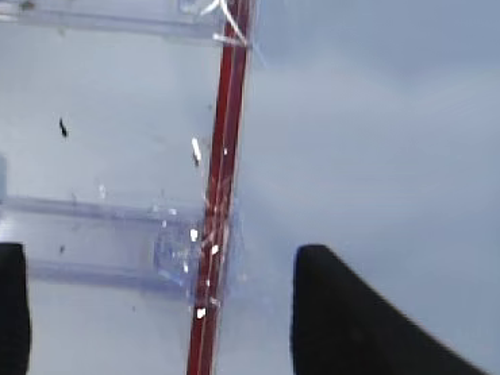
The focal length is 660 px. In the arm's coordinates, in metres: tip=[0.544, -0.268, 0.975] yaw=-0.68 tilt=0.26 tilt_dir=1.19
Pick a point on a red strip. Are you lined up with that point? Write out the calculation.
Red strip: pixel (202, 359)
Going straight down, the gripper lands at: (187, 141)
Gap right in the image ≈ 0.008 m
Gap up in the image ≈ -0.098 m
Image right, in the arm's axes = (cos(yaw), sin(yaw)) = (cos(-0.68), sin(-0.68)) = (0.778, -0.629)
Image up, in the arm's axes = (-sin(yaw), cos(yaw)) = (0.629, 0.778)
Move = gap right × image right + gap up × image up = 0.008 × (0.778, -0.629) + (-0.098) × (0.629, 0.778) = (-0.055, -0.081) m
Goal = tip + move = (0.544, -0.268) + (-0.055, -0.081) = (0.489, -0.349) m
Length of the move = √((-0.055)² + (-0.081)²) = 0.098 m
Lined up (within 0.02 m)? 0.098 ≥ 0.02, so no
